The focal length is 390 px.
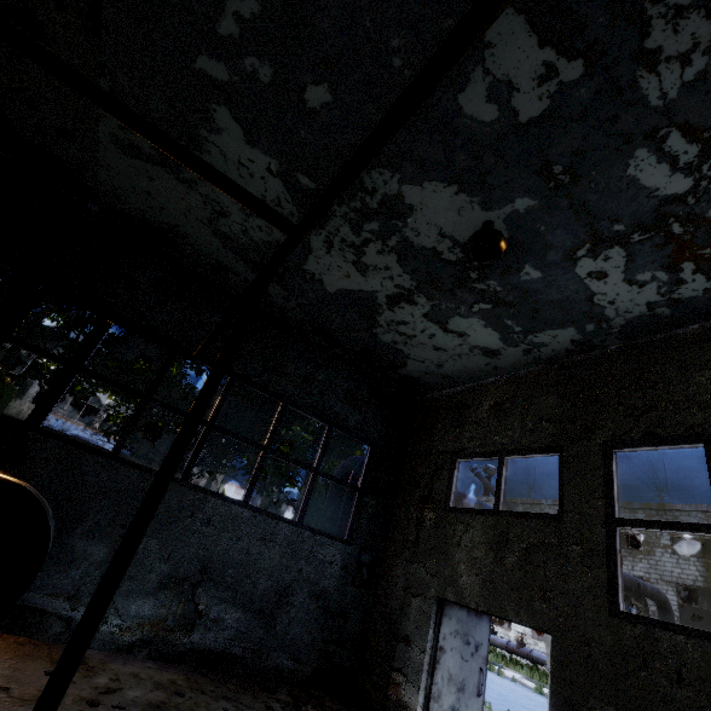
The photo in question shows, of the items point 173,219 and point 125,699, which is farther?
point 173,219

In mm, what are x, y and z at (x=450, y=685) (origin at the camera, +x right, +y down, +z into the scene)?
(1722, 6010, 7212)

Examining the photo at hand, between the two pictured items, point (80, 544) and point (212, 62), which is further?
point (80, 544)

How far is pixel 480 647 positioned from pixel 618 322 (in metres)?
6.65

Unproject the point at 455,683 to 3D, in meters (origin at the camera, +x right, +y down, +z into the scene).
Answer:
(1.82, 6.02, 7.25)

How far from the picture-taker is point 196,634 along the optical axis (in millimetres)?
6897

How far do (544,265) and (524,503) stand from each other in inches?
1279

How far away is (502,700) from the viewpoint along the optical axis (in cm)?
1341

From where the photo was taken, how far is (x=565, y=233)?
541 cm

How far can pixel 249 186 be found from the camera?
6.24 m

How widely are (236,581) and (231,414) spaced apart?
7.37 metres

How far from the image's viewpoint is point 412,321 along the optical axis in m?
8.17

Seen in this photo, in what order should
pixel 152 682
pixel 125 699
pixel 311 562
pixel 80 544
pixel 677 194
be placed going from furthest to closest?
pixel 311 562
pixel 80 544
pixel 152 682
pixel 125 699
pixel 677 194

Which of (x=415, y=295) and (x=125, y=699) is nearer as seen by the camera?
(x=125, y=699)

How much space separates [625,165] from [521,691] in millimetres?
20913

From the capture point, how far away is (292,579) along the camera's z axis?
26.3ft

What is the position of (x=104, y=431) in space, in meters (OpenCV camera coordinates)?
(-7.29, 2.18, 11.19)

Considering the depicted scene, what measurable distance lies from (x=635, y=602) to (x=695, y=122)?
22.0 m

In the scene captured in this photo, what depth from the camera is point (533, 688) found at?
17592mm

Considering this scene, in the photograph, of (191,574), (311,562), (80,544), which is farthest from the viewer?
(311,562)

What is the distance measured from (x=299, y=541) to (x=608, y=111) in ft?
28.5

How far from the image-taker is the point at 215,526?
7503 millimetres

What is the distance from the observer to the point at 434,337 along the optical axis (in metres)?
8.49
